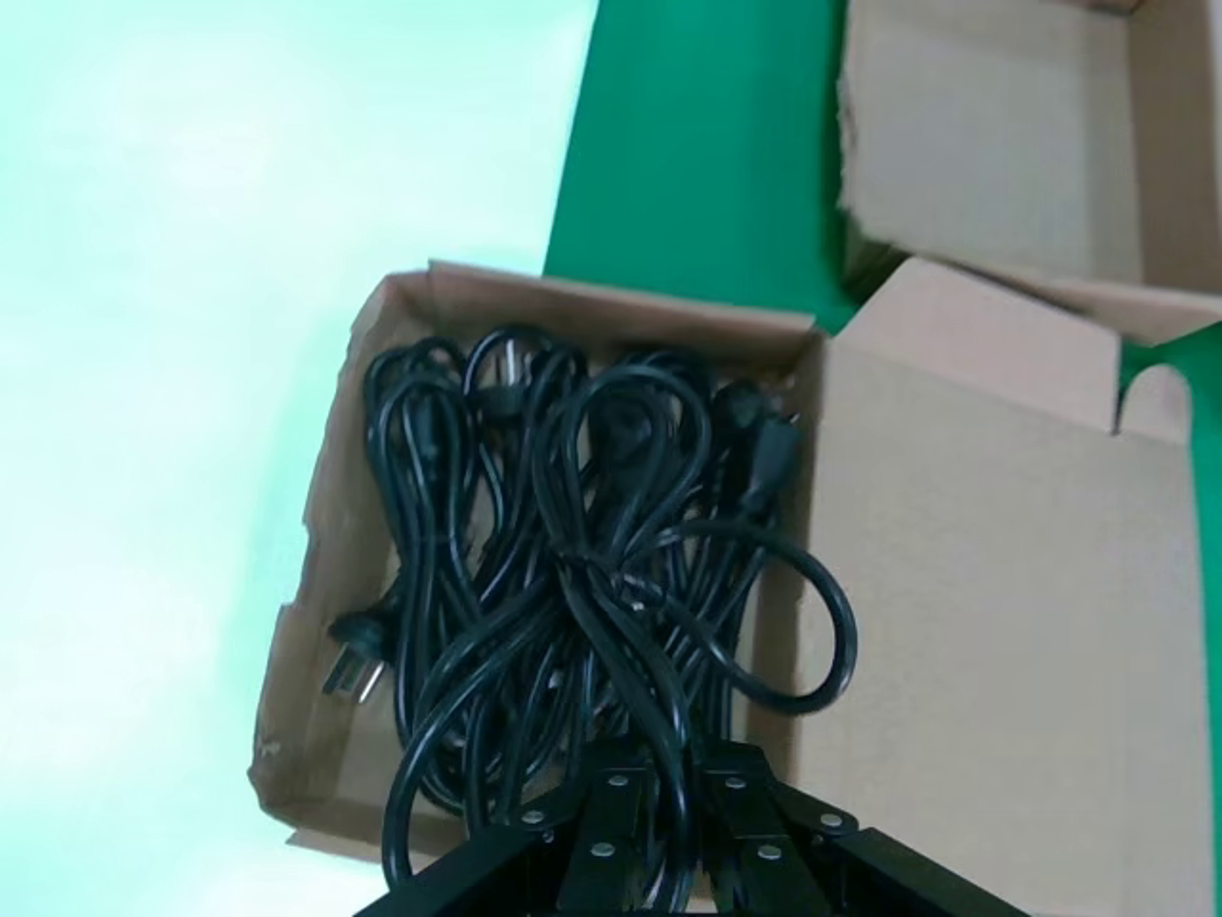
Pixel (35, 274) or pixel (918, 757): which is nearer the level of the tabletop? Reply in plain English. Pixel (35, 274) is lower.
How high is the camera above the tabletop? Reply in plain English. It's 36.0 cm up.
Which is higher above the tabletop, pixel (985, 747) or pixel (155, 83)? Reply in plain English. Pixel (985, 747) is higher.
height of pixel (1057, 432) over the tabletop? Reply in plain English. Its height is 2.1 cm.
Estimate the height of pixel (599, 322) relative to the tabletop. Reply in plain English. It's 3.4 cm up.
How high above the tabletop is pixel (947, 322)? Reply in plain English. Its height is 5.0 cm.
